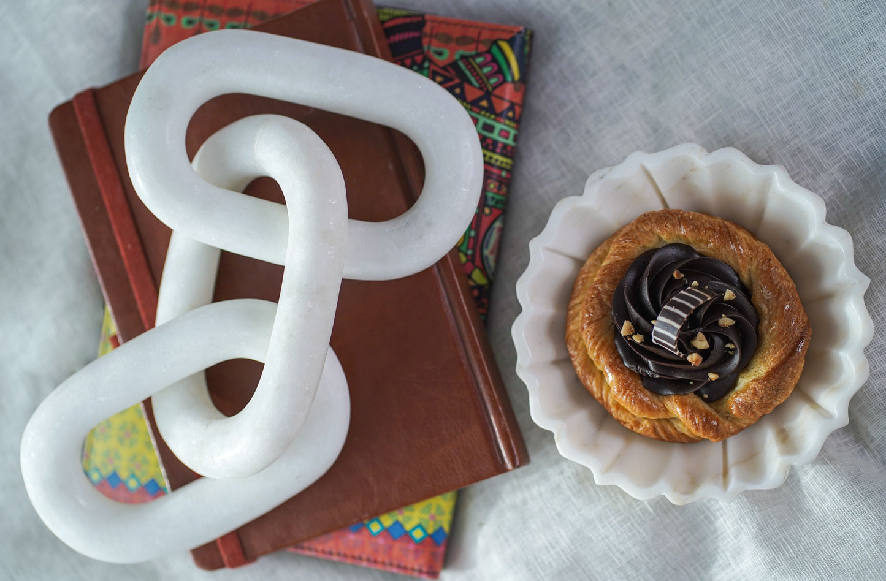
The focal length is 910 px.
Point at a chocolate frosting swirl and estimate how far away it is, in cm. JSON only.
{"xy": [702, 320], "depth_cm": 36.3}
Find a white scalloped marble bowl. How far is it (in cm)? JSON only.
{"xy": [796, 252], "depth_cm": 37.9}
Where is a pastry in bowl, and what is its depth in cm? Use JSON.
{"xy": [687, 326], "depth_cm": 36.4}
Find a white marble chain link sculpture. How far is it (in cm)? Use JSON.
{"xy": [247, 326], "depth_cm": 39.4}
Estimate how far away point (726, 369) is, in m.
0.368
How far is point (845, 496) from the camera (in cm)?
39.4
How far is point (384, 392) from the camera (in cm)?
42.9
